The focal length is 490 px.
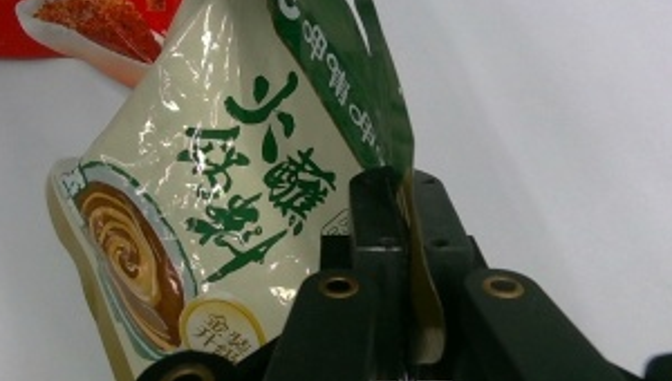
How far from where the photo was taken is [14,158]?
7.90 inches

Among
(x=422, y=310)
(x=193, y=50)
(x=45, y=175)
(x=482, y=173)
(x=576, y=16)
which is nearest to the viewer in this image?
(x=422, y=310)

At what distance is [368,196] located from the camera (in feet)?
0.311

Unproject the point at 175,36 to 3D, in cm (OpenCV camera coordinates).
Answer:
(-4.7, -4.5, 14.3)

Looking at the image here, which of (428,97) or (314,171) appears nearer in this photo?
(314,171)

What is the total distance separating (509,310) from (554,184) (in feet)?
0.600

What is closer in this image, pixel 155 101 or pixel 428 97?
pixel 155 101

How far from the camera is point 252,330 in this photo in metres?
0.133

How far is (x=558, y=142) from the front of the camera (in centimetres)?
23.6

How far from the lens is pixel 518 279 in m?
0.072

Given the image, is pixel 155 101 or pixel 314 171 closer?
pixel 314 171

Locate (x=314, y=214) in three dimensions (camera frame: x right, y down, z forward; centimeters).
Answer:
(-0.5, 0.6, 12.8)

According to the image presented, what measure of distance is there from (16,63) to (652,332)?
0.303 metres

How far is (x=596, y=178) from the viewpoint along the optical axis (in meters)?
0.232

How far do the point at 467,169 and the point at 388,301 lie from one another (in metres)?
0.156

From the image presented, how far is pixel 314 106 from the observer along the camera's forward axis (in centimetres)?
12.1

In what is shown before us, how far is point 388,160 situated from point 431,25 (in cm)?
17.3

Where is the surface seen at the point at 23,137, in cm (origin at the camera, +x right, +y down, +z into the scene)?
(-13.0, -2.2, 20.4)

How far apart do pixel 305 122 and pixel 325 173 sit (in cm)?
1.4

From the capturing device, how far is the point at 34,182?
199 mm

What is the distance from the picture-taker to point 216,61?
5.48 inches

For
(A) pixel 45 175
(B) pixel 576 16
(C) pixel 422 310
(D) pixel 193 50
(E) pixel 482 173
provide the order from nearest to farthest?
(C) pixel 422 310 < (D) pixel 193 50 < (A) pixel 45 175 < (E) pixel 482 173 < (B) pixel 576 16

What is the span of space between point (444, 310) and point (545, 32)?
229 mm
